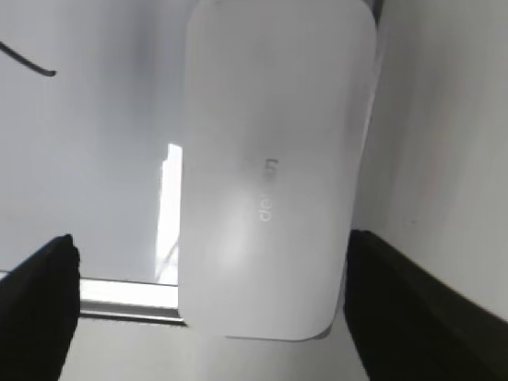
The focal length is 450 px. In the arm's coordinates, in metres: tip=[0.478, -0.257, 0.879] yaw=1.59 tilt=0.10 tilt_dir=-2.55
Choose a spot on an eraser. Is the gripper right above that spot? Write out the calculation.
Eraser: pixel (274, 159)
Where the gripper would land: (215, 190)
Error right in the picture: about 0.022 m
Error up in the picture: about 0.013 m
Picture right, in the arm's axes = (cos(yaw), sin(yaw)) = (cos(1.59), sin(1.59)) = (-0.019, 1.000)
Picture up, in the arm's axes = (-sin(yaw), cos(yaw)) = (-1.000, -0.019)
Move = error right * picture right + error up * picture up = 0.022 * (-0.019, 1.000) + 0.013 * (-1.000, -0.019) = (-0.013, 0.022) m
New position = tip + move = (0.478, -0.257) + (-0.013, 0.022) = (0.465, -0.235) m
Distance to move = sqrt((-0.013)^2 + 0.022^2) = 0.026 m
Lined up (within 0.02 m)? 0.026 >= 0.02, so no
